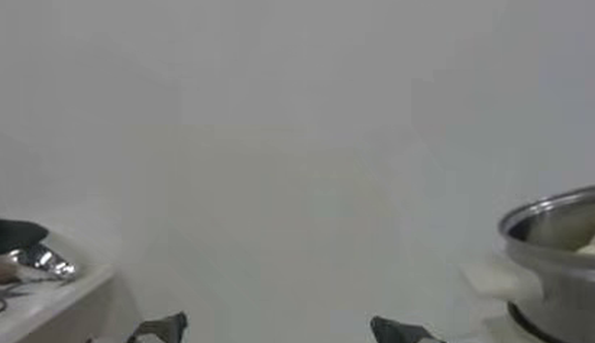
Prompt: What distance separates the point at column 511, row 225 from the camera?
(A) 25.3 centimetres
(B) 14.4 centimetres
(C) 44.3 centimetres
(D) 8.2 centimetres
Response: (C) 44.3 centimetres

Prompt: Distance, the point at column 492, row 191 to the point at column 591, row 281?
(A) 35.9 centimetres
(B) 7.7 centimetres
(C) 12.8 centimetres
(D) 21.5 centimetres
Response: (A) 35.9 centimetres

Prompt: So how far away from us is the point at column 591, row 281 in this picture?
(A) 14.1 centimetres
(B) 145.5 centimetres
(C) 30.7 centimetres
(D) 66.8 centimetres
Response: (C) 30.7 centimetres

Prompt: Give the depth of the point at column 15, row 282 relative to the camera.
(A) 36.8 centimetres
(B) 104.1 centimetres
(C) 61.9 centimetres
(D) 21.9 centimetres
Response: (C) 61.9 centimetres

